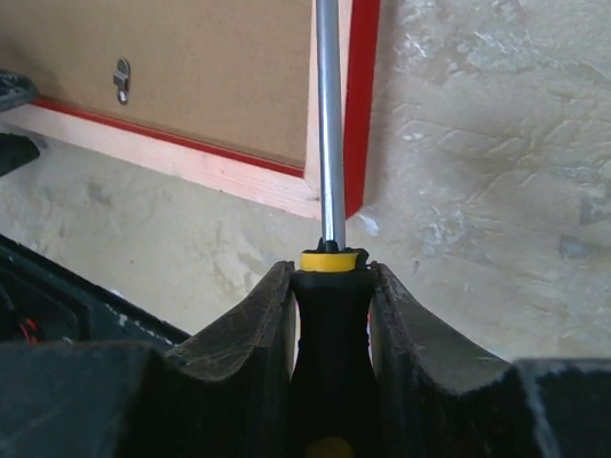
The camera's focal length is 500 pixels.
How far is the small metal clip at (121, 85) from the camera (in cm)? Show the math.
Physical size: about 2.2 cm
Edges: (121, 58), (121, 104)
Size in the image = 104 - 58 = 46 px
Distance from the camera = focal length * physical size / size in the image = 500 * 2.2 / 46 = 23.9 cm
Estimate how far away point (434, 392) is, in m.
0.062
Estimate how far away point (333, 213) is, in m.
0.121
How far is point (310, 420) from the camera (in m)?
0.112
